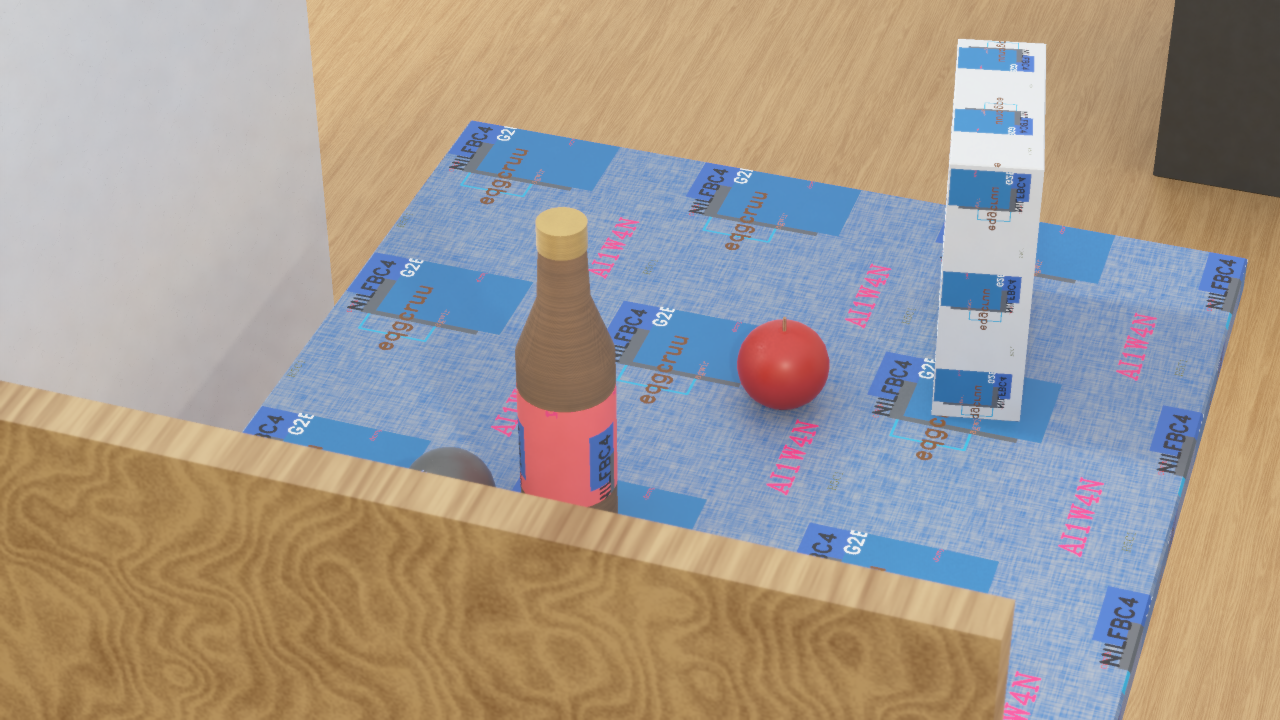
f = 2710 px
- camera-nearest of the point at x=786, y=182 and the box near x=990, y=229: box near x=990, y=229
- viewer distance to the bottle near x=566, y=376 (meters): 1.59
- closest between the point at x=964, y=69 and the point at x=1266, y=654: point at x=964, y=69
- depth at the point at x=954, y=346 (meters): 1.75
